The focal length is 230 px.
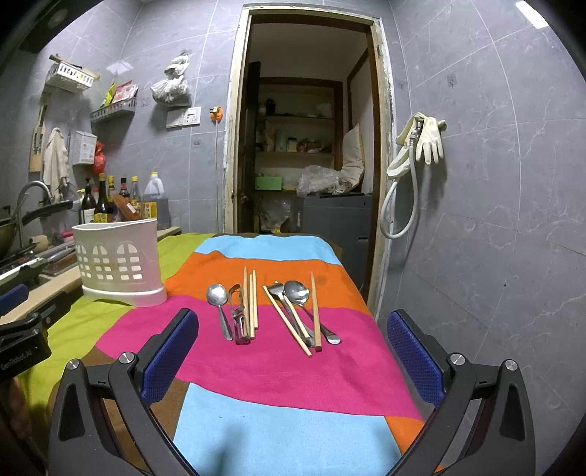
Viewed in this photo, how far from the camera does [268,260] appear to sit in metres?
0.506

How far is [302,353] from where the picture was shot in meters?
0.218

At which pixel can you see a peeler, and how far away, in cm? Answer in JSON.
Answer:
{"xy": [238, 319], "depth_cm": 27.5}

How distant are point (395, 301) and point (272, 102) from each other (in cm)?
205.7

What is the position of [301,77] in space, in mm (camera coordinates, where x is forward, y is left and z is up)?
(1814, -112, 1685)

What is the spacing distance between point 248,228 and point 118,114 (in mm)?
1256

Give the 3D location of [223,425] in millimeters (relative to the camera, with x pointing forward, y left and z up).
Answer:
(126, 52, -139)

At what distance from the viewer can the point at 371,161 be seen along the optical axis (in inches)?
57.88

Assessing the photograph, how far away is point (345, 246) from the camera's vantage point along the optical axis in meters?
1.390

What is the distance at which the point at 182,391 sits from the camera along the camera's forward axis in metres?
0.150

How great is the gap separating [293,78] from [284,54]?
0.294 metres

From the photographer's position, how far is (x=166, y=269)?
1.393 ft

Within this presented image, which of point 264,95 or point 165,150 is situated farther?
point 264,95

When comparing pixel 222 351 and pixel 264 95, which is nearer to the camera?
pixel 222 351

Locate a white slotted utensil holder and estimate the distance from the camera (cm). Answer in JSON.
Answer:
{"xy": [119, 262], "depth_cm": 26.4}

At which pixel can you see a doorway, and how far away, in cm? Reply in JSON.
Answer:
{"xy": [304, 147], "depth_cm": 209.4}

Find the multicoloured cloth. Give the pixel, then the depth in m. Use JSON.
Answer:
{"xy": [278, 370], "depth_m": 0.192}

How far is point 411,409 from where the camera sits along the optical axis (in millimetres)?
136

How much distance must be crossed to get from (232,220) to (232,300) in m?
0.671

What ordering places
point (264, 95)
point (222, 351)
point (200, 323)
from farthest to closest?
point (264, 95), point (200, 323), point (222, 351)

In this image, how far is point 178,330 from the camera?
85 mm

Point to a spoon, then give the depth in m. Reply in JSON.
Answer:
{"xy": [219, 304], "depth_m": 0.321}
